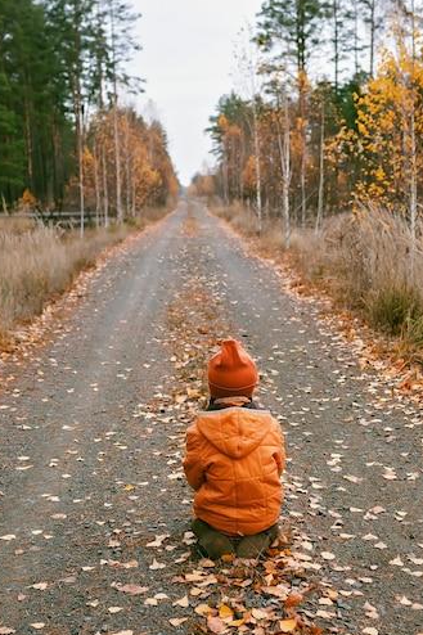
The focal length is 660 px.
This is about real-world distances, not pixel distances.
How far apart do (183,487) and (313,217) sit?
87.4ft

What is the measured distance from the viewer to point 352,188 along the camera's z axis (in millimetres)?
29561

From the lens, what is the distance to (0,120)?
32326 millimetres

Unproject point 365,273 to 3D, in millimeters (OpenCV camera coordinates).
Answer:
(2698, -776, 11455)

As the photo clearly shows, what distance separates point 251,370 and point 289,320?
25.8 feet

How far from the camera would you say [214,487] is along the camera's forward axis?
3.87m

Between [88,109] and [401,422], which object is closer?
[401,422]

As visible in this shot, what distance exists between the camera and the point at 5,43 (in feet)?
120

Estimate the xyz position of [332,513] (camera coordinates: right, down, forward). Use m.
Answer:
(0.89, 1.44, 4.83)

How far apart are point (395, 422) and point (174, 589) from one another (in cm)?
360

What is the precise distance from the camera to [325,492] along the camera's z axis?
5202 millimetres

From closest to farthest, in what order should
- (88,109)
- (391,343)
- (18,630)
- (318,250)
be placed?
(18,630), (391,343), (318,250), (88,109)

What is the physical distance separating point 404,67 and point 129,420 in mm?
8818

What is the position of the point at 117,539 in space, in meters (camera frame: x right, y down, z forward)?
(-0.64, 1.52, 4.54)

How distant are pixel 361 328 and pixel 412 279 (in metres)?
1.28

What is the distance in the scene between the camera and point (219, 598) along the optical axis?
3.64 metres

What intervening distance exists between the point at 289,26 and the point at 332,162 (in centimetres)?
601

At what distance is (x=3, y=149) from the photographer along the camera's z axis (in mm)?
33469

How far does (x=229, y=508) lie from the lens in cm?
389

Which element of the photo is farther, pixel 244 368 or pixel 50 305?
pixel 50 305

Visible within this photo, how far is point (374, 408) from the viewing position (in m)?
7.15

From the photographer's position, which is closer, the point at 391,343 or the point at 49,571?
the point at 49,571

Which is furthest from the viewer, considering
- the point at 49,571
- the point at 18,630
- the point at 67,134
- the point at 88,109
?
the point at 67,134
